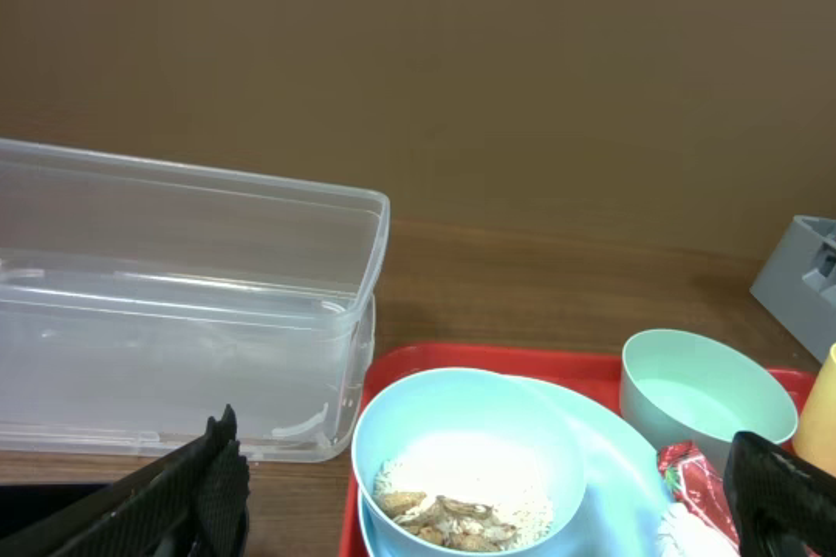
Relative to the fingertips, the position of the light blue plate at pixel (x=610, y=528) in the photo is lower.
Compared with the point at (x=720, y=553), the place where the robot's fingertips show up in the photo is higher.
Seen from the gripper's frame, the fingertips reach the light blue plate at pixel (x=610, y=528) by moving 7 centimeters to the right, 18 centimeters down and 12 centimeters forward.
